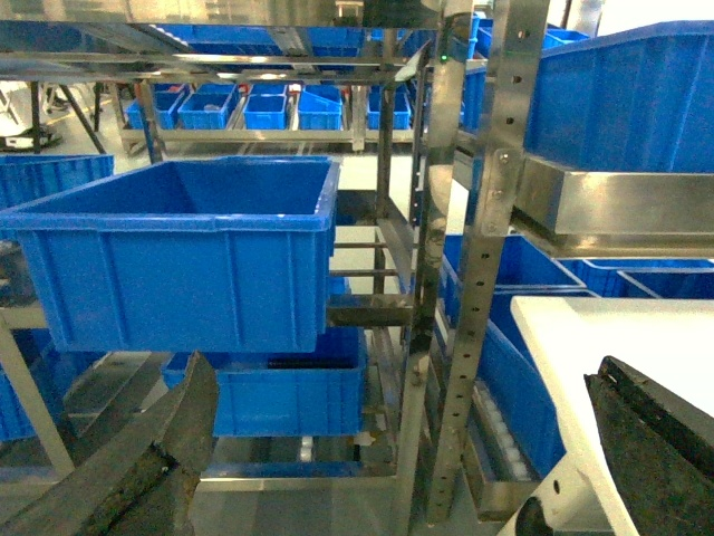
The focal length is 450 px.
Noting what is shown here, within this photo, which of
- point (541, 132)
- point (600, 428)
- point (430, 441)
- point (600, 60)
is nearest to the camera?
point (600, 428)

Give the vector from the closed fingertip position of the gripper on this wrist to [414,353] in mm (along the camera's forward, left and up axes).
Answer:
(668, -68, -105)

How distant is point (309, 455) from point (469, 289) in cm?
51.6

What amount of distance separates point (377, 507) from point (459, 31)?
1.053 m

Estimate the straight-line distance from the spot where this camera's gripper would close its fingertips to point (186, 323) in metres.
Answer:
0.485

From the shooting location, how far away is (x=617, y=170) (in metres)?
0.556

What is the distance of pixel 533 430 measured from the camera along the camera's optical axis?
839mm

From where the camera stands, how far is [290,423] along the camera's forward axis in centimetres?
99.7

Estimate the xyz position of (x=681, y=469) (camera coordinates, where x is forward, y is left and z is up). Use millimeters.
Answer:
(72, -49, -30)

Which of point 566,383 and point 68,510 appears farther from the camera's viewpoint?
point 566,383

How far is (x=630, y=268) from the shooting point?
1.330m

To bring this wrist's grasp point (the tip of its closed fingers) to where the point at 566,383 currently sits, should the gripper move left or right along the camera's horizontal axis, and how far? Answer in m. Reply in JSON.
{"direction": "right", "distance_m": 0.200}

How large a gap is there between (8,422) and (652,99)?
125.4 cm

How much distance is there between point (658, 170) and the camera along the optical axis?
0.525 meters

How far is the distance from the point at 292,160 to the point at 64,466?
73.1 centimetres

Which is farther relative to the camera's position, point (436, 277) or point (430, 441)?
point (430, 441)

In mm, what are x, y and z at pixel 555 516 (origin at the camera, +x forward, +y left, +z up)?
(642, -265, -340)

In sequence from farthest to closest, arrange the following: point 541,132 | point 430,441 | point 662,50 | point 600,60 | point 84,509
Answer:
point 430,441
point 541,132
point 600,60
point 662,50
point 84,509

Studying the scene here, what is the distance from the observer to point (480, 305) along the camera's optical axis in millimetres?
765

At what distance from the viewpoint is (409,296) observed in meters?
0.729

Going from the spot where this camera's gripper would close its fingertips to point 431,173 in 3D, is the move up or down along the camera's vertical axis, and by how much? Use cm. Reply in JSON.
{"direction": "up", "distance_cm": 16.4}

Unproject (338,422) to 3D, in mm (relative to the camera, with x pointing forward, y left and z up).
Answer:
(1008, 68, -323)

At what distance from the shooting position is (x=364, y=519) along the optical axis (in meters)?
1.094

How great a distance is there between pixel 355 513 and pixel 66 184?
3.535 ft

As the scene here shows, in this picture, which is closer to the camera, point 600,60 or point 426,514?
point 600,60

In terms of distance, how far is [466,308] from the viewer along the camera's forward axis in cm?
76.7

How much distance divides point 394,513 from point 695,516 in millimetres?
1016
